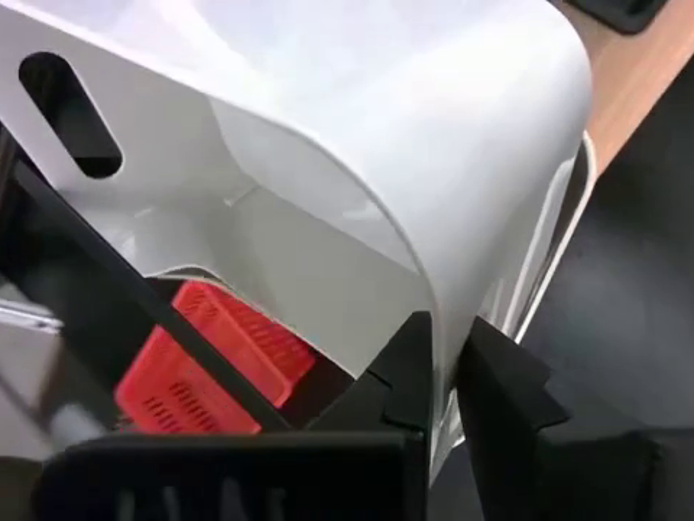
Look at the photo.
| left/right shift for the red basket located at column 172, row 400 | left by 22.5 cm |
| the red basket forward offset from the fingertips along the gripper's pointing direction | 25.2 cm |
| Own-frame vertical gripper shift toward the red basket | down |
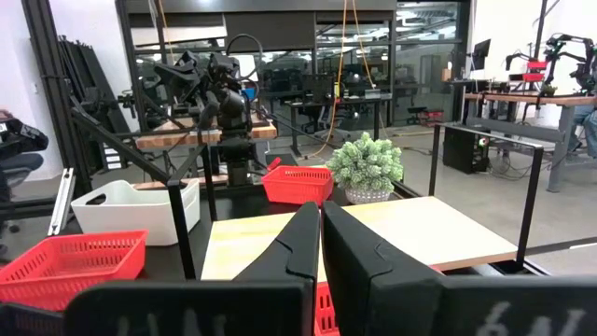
| left/right shift for the black basket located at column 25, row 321 | left by 33.3 cm |
| the black basket forward offset from the fingertips along the gripper's pointing direction | 17.7 cm |
| Own-frame vertical gripper shift toward the black basket | down |
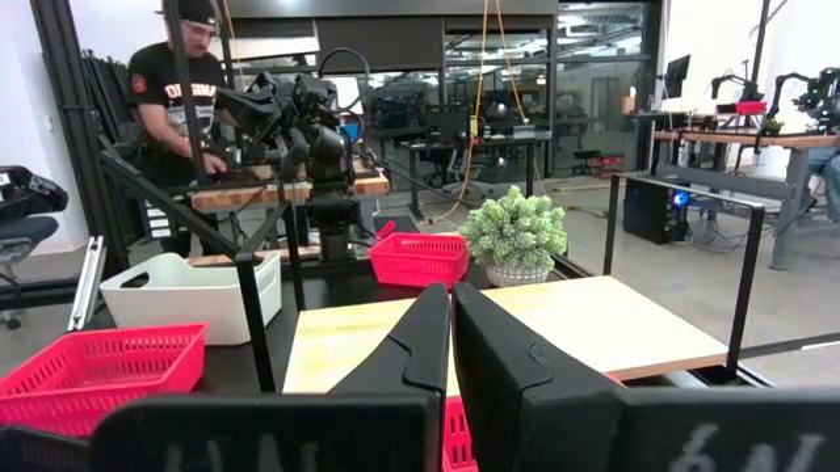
| left/right shift for the black basket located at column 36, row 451 | left by 33.3 cm |
| the black basket forward offset from the fingertips along the gripper's pointing direction | 17.7 cm |
| Own-frame vertical gripper shift toward the black basket | down |
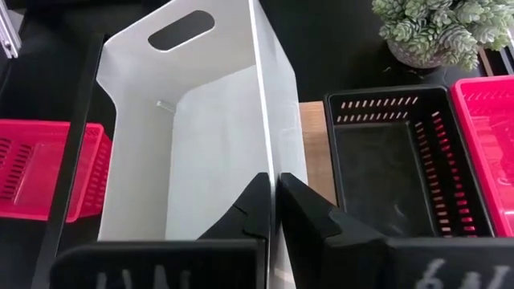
| left/right shift for the red basket located at column 33, row 139 | left by 31.8 cm |
| the red basket located at column 33, row 139 forward offset from the fingertips along the gripper's pointing direction | 24.0 cm |
| Own-frame vertical gripper shift toward the green plant | up |
